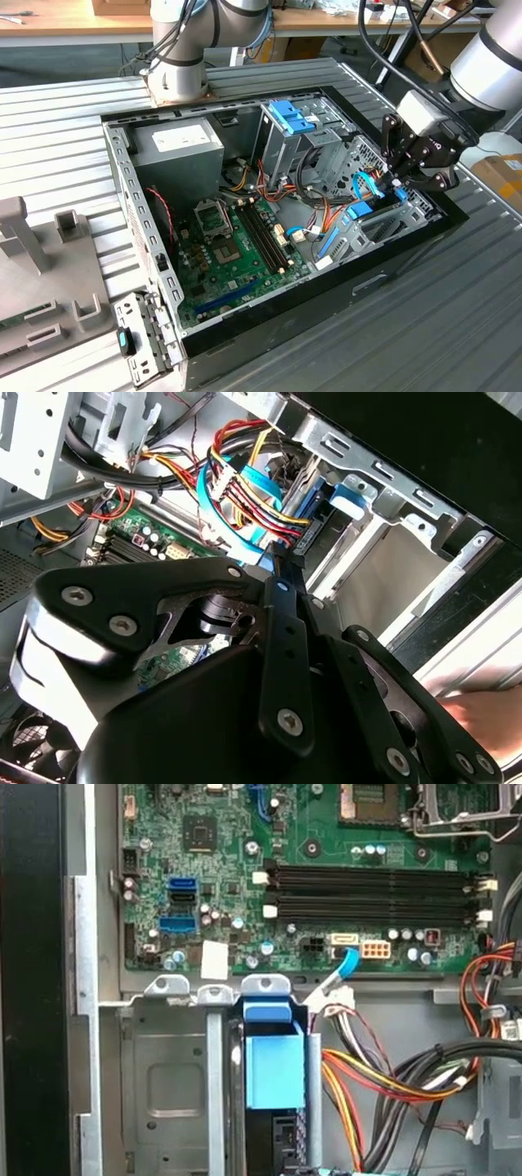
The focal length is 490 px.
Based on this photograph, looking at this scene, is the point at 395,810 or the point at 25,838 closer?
the point at 25,838

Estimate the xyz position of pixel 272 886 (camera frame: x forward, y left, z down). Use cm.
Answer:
(31.5, -0.8, -5.9)

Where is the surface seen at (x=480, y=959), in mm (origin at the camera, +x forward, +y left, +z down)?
(307, -142, -14)

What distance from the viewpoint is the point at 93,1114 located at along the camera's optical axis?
0.159m

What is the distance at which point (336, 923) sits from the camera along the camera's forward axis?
1.052 ft

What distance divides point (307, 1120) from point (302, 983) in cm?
15.7

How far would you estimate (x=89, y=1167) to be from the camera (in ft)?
0.513

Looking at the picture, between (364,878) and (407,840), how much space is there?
42 mm

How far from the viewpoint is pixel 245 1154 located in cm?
17.5

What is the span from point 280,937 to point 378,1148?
14.4 centimetres

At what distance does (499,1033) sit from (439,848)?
13.2 cm

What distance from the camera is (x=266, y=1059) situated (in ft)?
0.569

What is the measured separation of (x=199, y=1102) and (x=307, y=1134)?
0.515ft

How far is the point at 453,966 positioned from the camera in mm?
329

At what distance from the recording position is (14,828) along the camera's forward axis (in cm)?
15.4

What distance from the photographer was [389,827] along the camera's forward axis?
0.328 m

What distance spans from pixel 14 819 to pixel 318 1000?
165 millimetres

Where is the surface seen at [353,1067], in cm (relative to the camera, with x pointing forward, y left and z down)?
(26.4, -5.2, 4.8)

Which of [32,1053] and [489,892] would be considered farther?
[489,892]

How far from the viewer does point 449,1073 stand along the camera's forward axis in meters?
0.304

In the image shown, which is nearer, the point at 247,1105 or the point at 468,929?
the point at 247,1105
